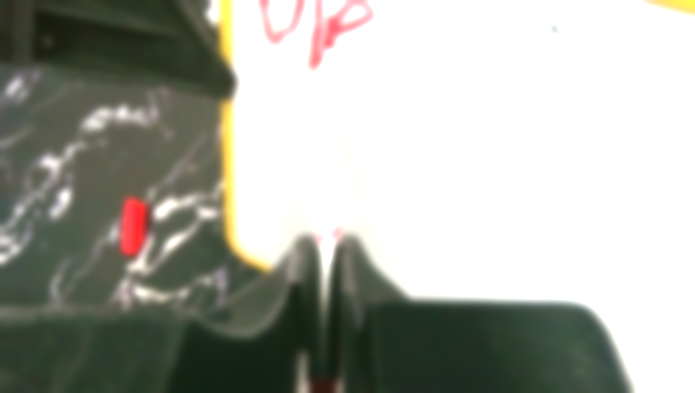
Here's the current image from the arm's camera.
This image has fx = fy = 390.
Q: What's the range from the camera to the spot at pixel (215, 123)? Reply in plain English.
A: Depth: 13 inches.
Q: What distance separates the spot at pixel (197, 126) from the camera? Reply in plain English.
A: Somewhere near 13 inches.
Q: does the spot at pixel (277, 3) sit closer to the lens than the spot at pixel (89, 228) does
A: yes
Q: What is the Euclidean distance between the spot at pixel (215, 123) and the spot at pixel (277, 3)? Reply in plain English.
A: Somewhere around 7 inches.
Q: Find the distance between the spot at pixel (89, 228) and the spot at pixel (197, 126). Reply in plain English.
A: Estimated: 5 inches.
